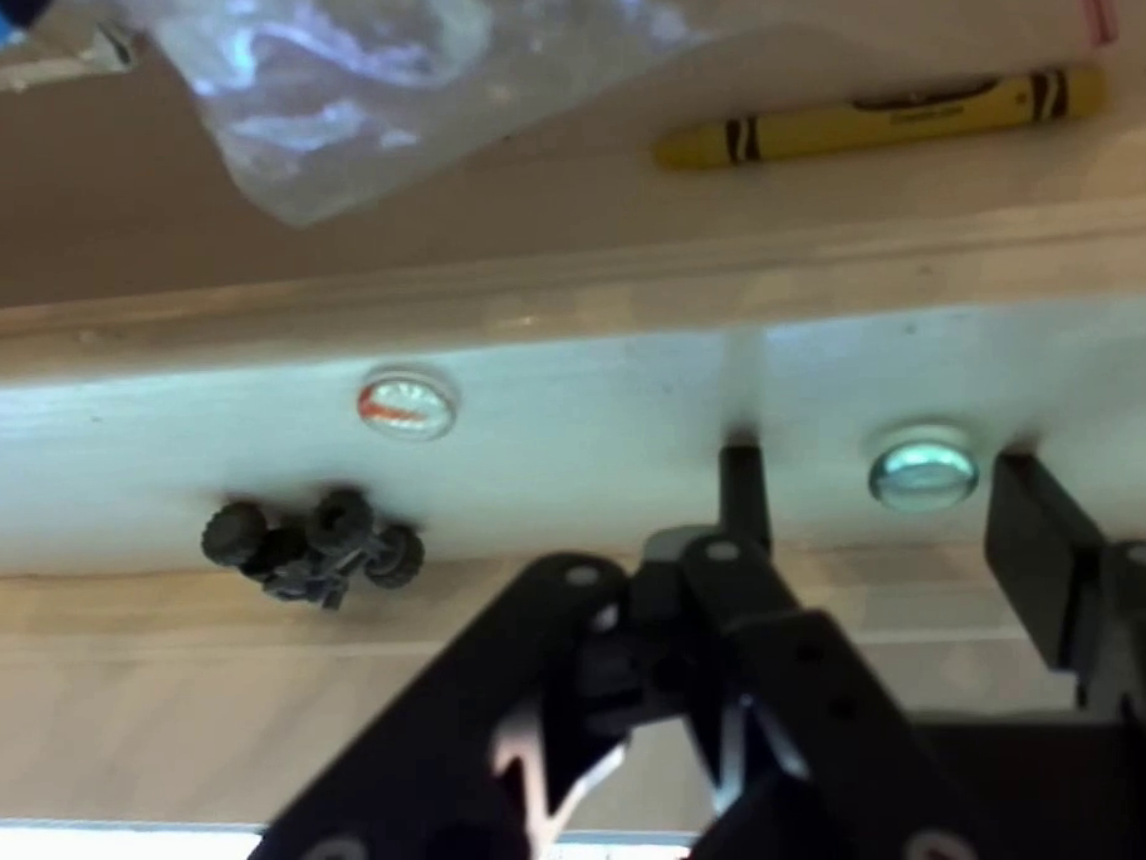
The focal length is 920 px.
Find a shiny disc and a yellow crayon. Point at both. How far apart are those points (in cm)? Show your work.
Shiny disc: at (924, 472), depth ≈ 16.1 cm
Yellow crayon: at (880, 120), depth ≈ 18.3 cm
Difference across the image ≈ 6.9 cm
Depth difference = 18.3 − 16.1 = 2.2 cm
Straight-line distance = √(difference across the image² + depth difference²) = √(6.9² + 2.2²) = 7.2 cm
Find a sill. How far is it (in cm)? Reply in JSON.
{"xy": [597, 452], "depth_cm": 16.8}
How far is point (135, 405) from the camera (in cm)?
16.2
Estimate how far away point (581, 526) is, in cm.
19.4
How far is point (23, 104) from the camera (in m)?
0.20
